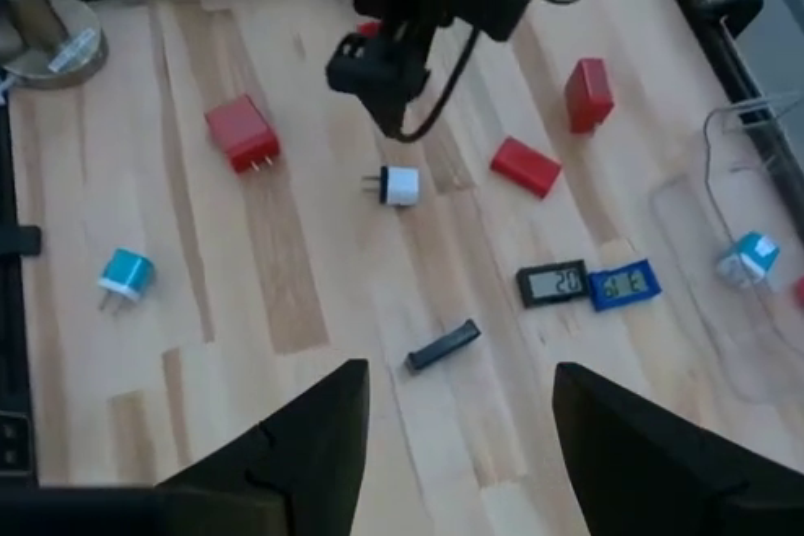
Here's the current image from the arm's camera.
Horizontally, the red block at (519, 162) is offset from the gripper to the right.
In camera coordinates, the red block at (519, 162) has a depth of 51.1 cm.
